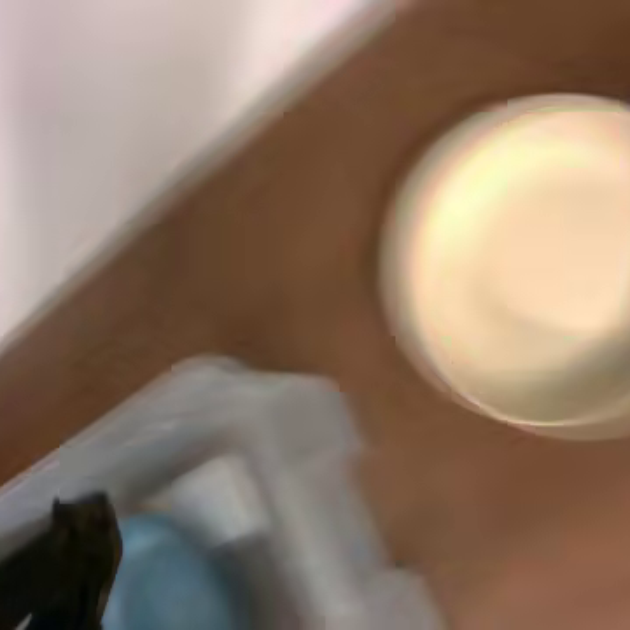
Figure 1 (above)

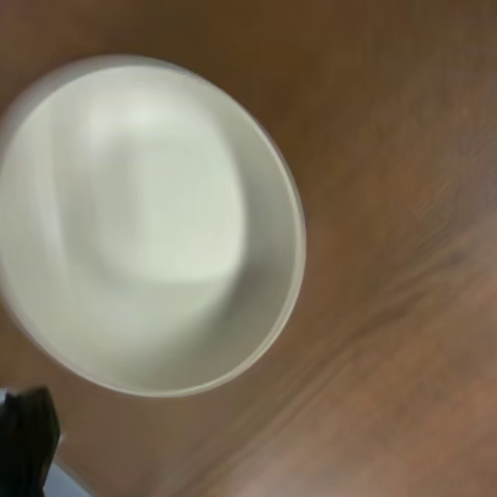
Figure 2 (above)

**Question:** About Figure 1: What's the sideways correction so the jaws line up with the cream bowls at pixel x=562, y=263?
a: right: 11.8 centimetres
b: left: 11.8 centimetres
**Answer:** a

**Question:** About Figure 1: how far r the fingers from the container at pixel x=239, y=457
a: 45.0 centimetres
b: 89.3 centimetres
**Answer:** a

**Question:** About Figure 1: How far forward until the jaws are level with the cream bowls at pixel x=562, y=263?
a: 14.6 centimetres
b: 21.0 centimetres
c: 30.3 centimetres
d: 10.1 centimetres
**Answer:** c

